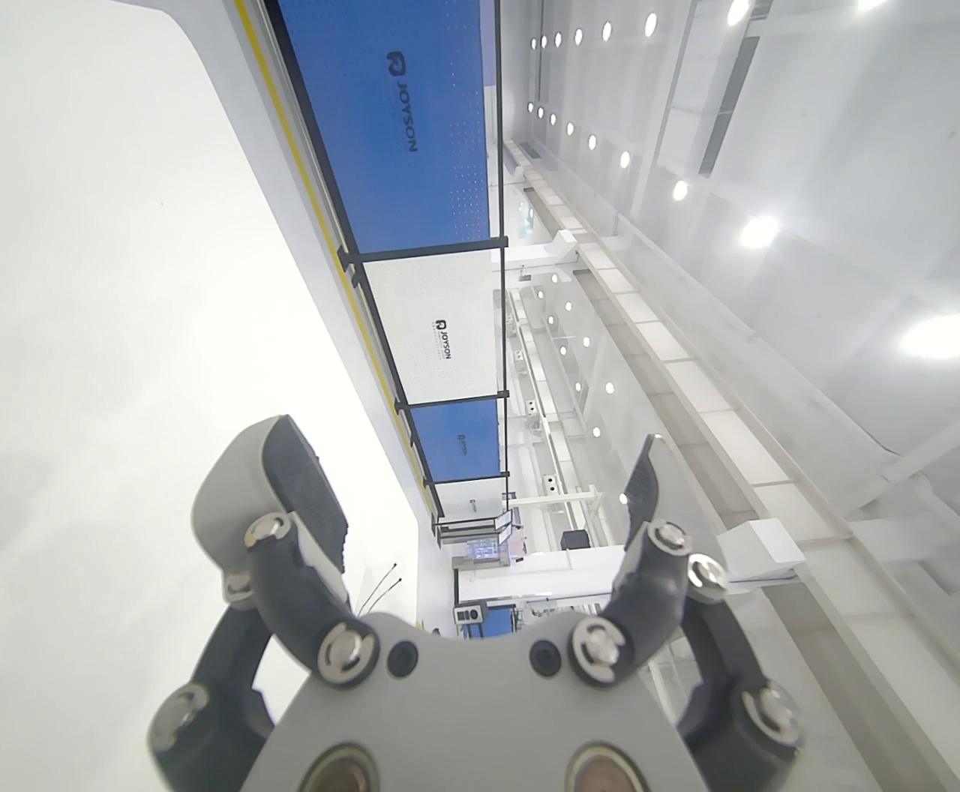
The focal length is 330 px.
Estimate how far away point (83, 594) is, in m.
0.170
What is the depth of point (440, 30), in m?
1.356
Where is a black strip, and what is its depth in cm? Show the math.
Pixel: (491, 243)
Edge pixels: (348, 260), (508, 241)
Size in the image = √((508 − 348)² + (260 − 241)²) = 161 px
Real size ≈ 89.1 cm
Depth = focal length × real size / size in the image = 330 × 89.1 / 161 = 182.6 cm
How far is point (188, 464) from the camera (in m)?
0.236
